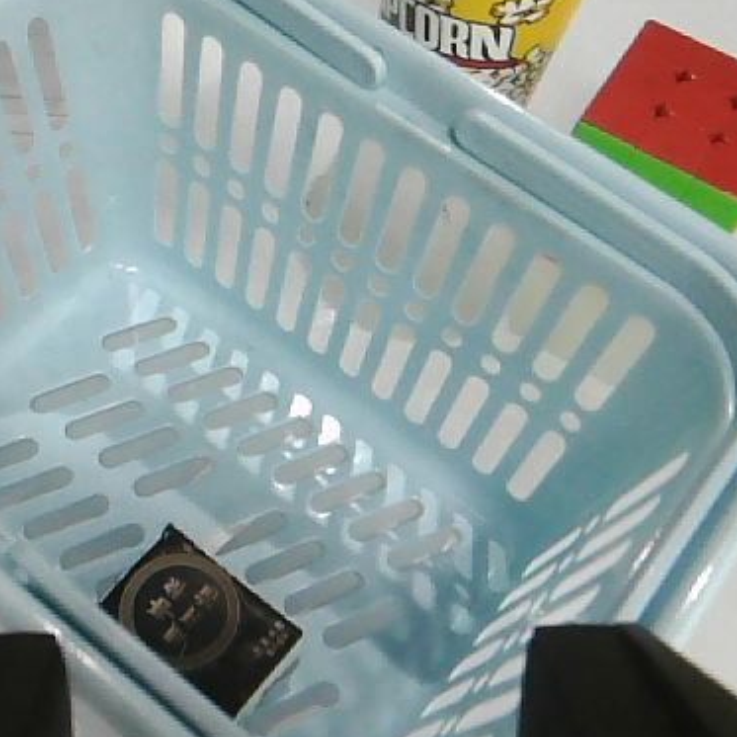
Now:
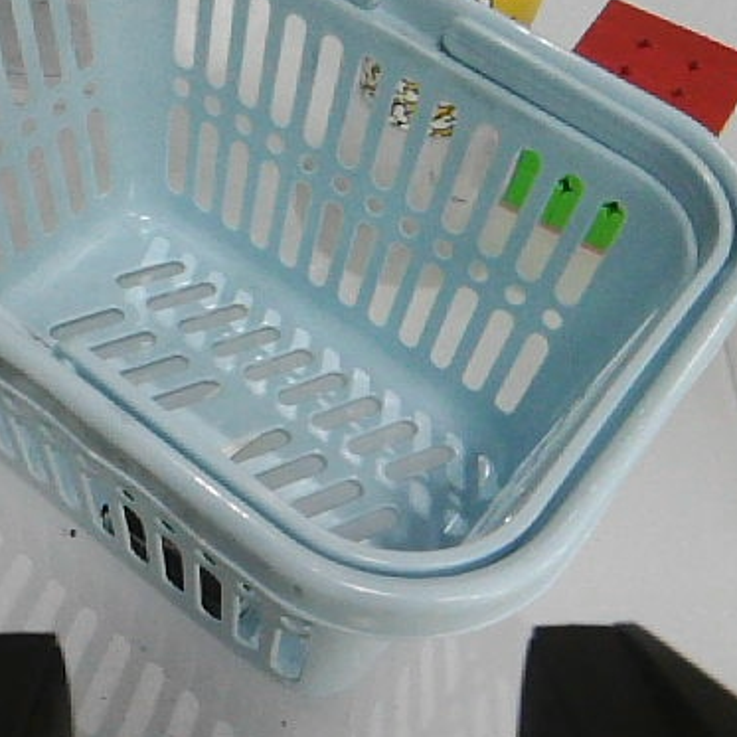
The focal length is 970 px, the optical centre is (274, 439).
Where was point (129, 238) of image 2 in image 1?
[115, 292]
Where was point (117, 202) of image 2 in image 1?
[103, 254]
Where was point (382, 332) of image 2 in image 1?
[386, 406]
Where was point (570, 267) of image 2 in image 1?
[591, 374]
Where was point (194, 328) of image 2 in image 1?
[185, 396]
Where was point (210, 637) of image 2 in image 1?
out of view
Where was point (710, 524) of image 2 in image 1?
[734, 614]
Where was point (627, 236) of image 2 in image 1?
[654, 354]
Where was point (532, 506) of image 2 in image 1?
out of view
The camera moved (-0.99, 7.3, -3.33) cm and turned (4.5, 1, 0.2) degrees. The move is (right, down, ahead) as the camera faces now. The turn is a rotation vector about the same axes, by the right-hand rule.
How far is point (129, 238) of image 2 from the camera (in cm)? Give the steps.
Same point in image 1: (115, 292)
Lens distortion: small
Corrected for the turn = (115, 292) rotated by (-4.5, -1, -0.2) degrees = (99, 369)
Shift in y = 369 − 238 = 131 px
Pixels from centre = 369 − 439 = -70 px
Depth = (focal length × move down − pixels from centre × move ahead) / shift = (970 × 7.3 − (-70) × (-3.33)) / 131 = (7081 − 233.1) / 131 = 6847.9 / 131 = 52.3 cm
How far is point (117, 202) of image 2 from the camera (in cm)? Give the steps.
Same point in image 1: (103, 254)
Lens distortion: small
Corrected for the turn = (103, 254) rotated by (-4.5, -1, -0.2) degrees = (87, 332)
Shift in y = 332 − 202 = 130 px
Pixels from centre = 332 − 439 = -107 px
Depth = (focal length × move down − pixels from centre × move ahead) / shift = (970 × 7.3 − (-107) × (-3.33)) / 130 = (7081 − 356.31) / 130 = 6724.69 / 130 = 51.7 cm
